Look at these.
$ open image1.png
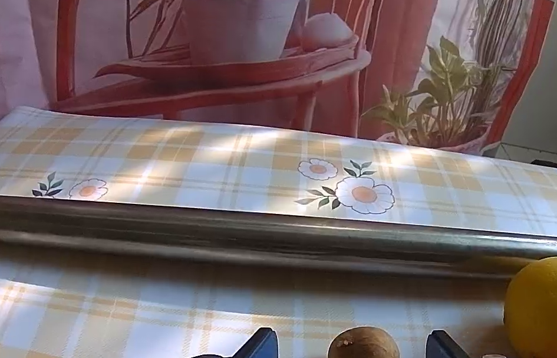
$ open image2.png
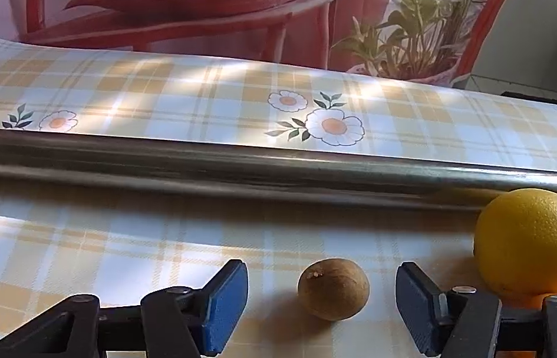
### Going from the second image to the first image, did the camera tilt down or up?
up

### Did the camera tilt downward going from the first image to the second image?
yes

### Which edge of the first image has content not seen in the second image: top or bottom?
top

